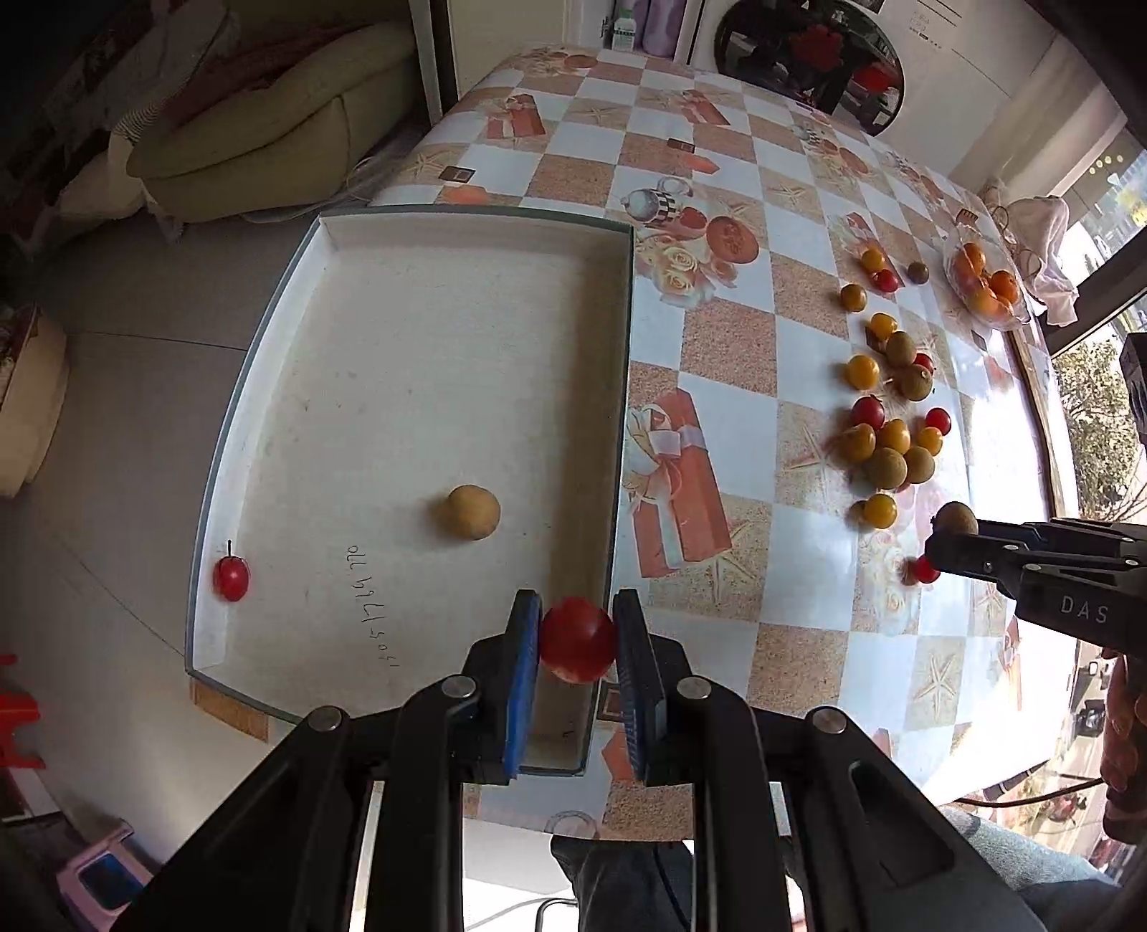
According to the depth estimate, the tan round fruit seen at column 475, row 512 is 7.5 inches from the camera.
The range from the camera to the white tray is 9.1 inches.
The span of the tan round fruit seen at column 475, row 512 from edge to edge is 0.9 inches.
